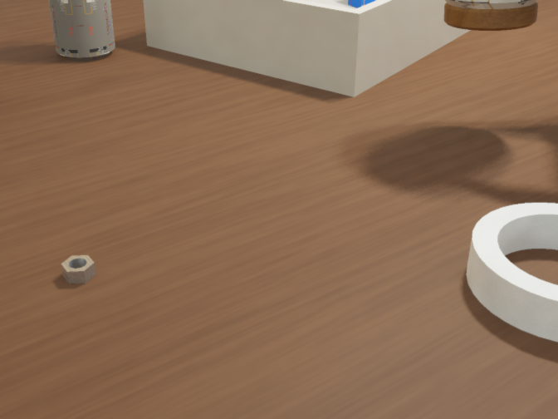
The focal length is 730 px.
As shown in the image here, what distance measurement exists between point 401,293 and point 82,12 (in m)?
0.47

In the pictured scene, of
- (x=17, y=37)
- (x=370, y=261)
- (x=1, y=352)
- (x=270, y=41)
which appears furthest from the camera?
(x=17, y=37)

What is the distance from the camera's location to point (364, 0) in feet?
2.98

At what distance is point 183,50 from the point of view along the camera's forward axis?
0.76 meters

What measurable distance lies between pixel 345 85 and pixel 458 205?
21.2cm

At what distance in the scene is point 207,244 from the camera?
0.44 metres

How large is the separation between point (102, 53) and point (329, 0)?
34.2 cm

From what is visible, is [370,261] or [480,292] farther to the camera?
[370,261]

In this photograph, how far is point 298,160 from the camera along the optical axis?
545 millimetres

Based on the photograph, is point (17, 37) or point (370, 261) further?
point (17, 37)

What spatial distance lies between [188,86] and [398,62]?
0.20 metres

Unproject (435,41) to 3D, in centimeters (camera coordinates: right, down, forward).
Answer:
(16.5, -17.7, 77.2)

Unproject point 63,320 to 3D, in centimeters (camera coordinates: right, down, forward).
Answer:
(-11.3, 5.8, 37.8)

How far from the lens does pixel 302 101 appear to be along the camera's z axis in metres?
0.65

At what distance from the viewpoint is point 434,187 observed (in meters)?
0.51

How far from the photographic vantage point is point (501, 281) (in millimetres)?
376

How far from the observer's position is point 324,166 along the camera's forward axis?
1.761 ft
